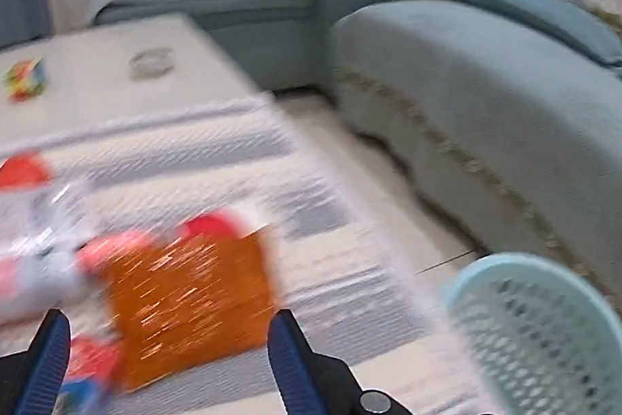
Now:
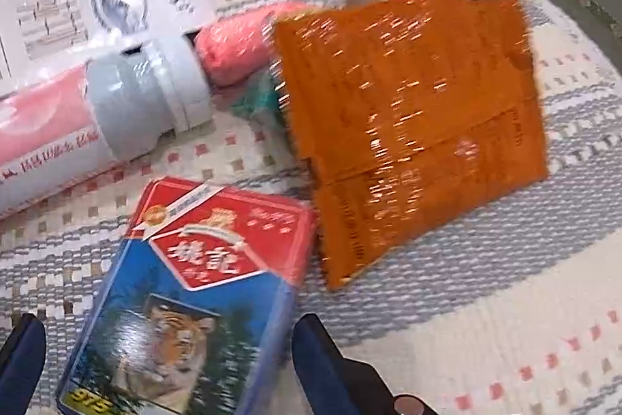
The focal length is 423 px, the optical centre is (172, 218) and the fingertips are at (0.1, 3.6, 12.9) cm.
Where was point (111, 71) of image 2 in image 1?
[30, 266]
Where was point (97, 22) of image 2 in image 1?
[28, 229]
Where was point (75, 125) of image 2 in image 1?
[8, 291]
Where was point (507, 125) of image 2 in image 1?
[246, 310]
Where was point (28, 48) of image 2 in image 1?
out of view
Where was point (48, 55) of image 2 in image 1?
out of view
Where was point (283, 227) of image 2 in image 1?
[104, 358]
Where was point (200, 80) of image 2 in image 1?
[79, 276]
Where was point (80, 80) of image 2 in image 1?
[13, 268]
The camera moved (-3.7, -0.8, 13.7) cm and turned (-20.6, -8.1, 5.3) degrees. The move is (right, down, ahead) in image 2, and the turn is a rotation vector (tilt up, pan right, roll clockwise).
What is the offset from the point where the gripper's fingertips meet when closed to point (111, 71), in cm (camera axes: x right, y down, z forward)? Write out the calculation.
Match in image 1: (30, 266)
Lens distortion: too large to triangulate
Depth: about 15.1 cm
Right of the camera: about -2.3 cm
Down from the camera: about -5.6 cm
Offset = (right, down, depth) - fingertips = (-2.3, -5.6, 15.1) - (0.1, 3.6, 12.9) = (-2.4, -9.2, 2.2) cm
Between the fingers? no
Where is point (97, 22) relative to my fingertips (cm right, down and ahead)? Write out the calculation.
Match in image 1: (28, 229)
Lens distortion: too large to triangulate
Depth: about 17.3 cm
Right of the camera: about -3.4 cm
Down from the camera: about -8.8 cm
Offset = (right, down, depth) - fingertips = (-3.4, -8.8, 17.3) - (0.1, 3.6, 12.9) = (-3.5, -12.4, 4.4) cm
Between the fingers? no
